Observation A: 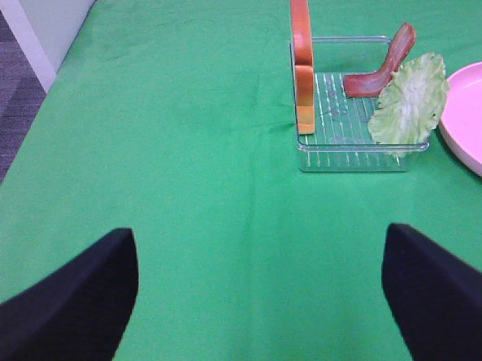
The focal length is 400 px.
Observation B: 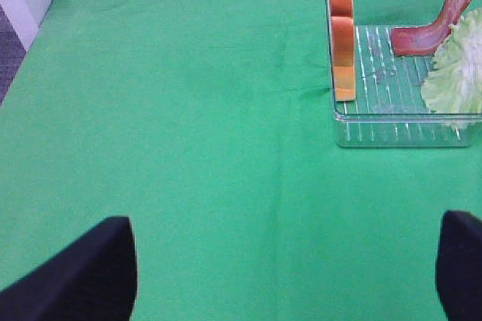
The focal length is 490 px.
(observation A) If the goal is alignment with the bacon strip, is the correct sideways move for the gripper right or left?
right
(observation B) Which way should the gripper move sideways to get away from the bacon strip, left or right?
left
